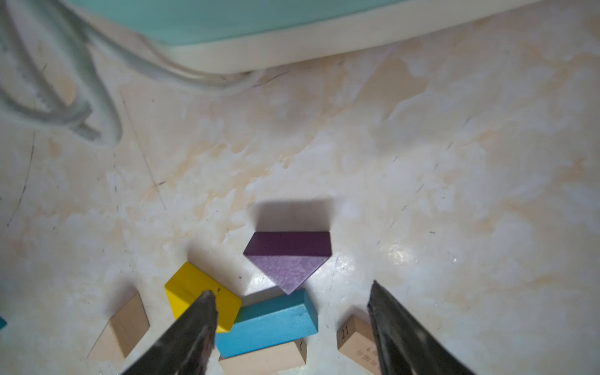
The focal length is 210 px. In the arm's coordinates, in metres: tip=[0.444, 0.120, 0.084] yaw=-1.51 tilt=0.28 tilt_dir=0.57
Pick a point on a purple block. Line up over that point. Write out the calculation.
Purple block: pixel (288, 255)
Going straight down, the gripper lands at: (304, 247)
Offset right in the picture ≈ -0.010 m
Offset up in the picture ≈ -0.003 m
Picture right, in the arm's axes = (cos(yaw), sin(yaw)) = (cos(-1.51), sin(-1.51)) = (0.061, -0.998)
Picture up, in the arm's axes = (-sin(yaw), cos(yaw)) = (0.998, 0.061)
Move = offset right · picture right + offset up · picture up = -0.010 · (0.061, -0.998) + (-0.003) · (0.998, 0.061) = (-0.004, 0.010) m
Target = tip + move = (0.444, 0.120) + (-0.004, 0.010) = (0.440, 0.130) m
Length of the move = √((-0.004)² + 0.010²) = 0.011 m
Lined up before moving (within 0.02 m)? 0.011 < 0.02, so yes
